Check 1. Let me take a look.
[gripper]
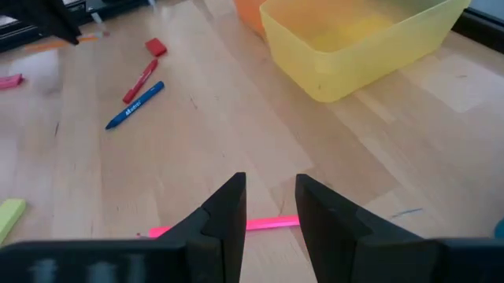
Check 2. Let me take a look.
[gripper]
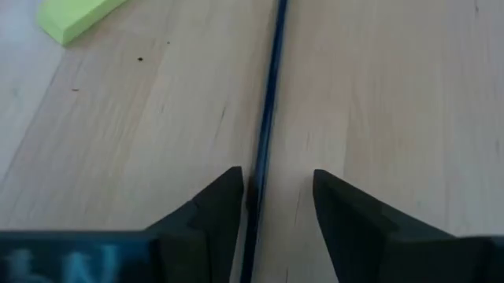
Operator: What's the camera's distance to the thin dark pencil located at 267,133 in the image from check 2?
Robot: 4.4 inches.
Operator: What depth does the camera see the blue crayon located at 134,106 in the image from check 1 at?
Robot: 11.9 inches.
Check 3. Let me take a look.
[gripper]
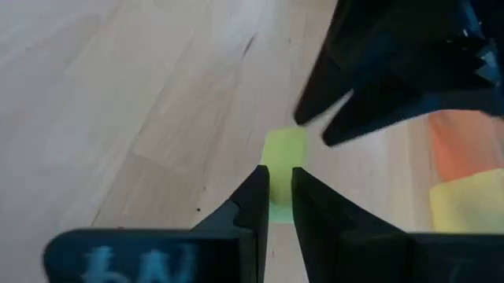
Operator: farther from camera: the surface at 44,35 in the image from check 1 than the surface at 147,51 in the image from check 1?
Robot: Yep.
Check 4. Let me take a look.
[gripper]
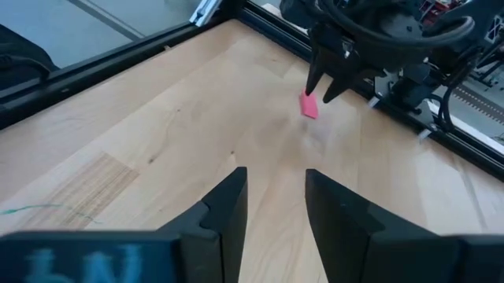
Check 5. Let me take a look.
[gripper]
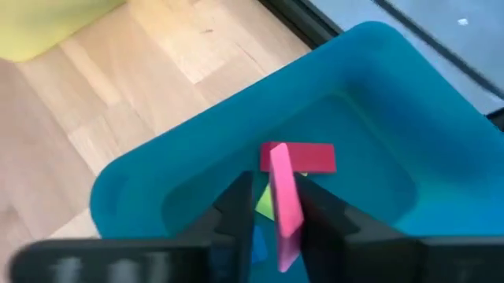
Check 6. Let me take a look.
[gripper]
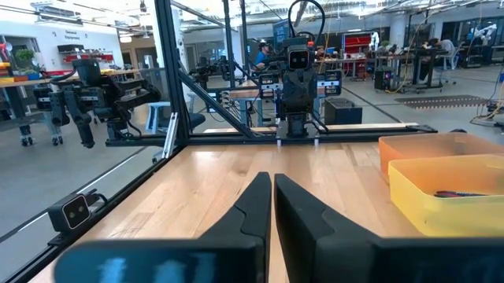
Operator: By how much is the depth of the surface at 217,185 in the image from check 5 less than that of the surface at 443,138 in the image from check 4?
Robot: 11.4 inches.
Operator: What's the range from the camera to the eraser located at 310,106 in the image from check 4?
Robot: 14.4 inches.
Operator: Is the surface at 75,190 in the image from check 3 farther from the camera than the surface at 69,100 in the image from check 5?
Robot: Nope.
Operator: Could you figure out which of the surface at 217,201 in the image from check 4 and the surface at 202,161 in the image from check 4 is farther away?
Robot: The surface at 202,161 in the image from check 4.
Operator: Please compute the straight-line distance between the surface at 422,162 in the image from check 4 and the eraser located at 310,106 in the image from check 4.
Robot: 7.9 inches.
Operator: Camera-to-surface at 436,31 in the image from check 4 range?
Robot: 14.5 inches.
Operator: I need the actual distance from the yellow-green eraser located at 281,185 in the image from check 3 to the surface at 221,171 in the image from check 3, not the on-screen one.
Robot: 2.6 inches.
